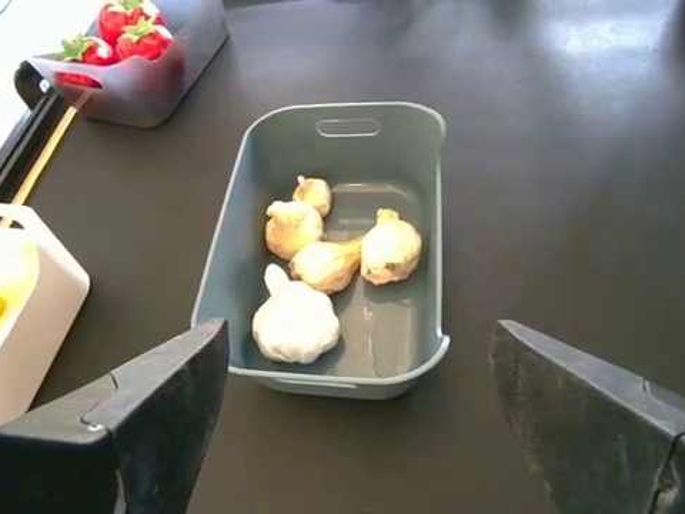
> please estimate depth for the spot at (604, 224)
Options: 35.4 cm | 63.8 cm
35.4 cm
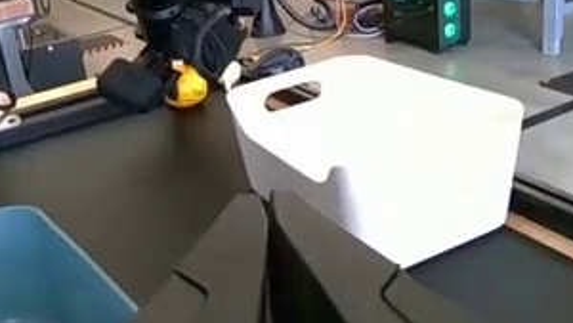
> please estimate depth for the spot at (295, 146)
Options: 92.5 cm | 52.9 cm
52.9 cm
